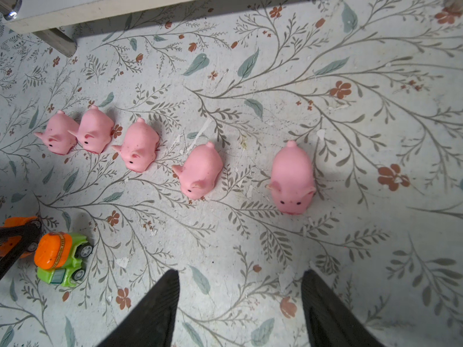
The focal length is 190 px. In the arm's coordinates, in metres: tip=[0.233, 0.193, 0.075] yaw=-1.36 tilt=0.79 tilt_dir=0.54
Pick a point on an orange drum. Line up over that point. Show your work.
Orange drum: at (60, 258)
Going straight down, the gripper lands at: (265, 259)
Offset right in the image ≈ -0.190 m
Offset up in the image ≈ -0.003 m
Image right, in the arm's axes = (cos(yaw), sin(yaw)) = (cos(-1.36), sin(-1.36)) = (0.209, -0.978)
Image up, in the arm's axes = (-sin(yaw), cos(yaw)) = (0.978, 0.209)
Move = offset right × image right + offset up × image up = -0.190 × (0.209, -0.978) + (-0.003) × (0.978, 0.209) = (-0.043, 0.185) m
Goal = tip + move = (0.233, 0.193) + (-0.043, 0.185) = (0.190, 0.378) m
Distance to move = √((-0.043)² + 0.185²) = 0.190 m
Already lined up (within 0.02 m)? 0.190 ≥ 0.02, so no
